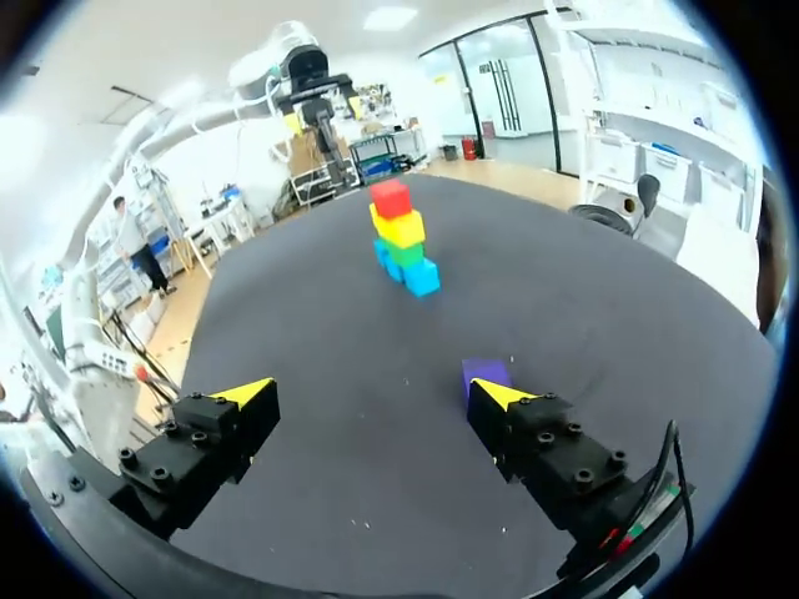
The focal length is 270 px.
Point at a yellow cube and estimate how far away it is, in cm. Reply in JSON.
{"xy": [403, 231], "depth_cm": 27.2}
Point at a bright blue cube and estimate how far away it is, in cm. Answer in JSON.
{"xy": [422, 281], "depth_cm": 29.4}
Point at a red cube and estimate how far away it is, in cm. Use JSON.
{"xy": [390, 194], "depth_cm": 26.2}
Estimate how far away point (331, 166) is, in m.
2.462
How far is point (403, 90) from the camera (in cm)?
384.7
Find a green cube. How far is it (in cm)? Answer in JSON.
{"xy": [406, 256], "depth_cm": 28.8}
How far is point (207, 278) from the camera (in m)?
2.766
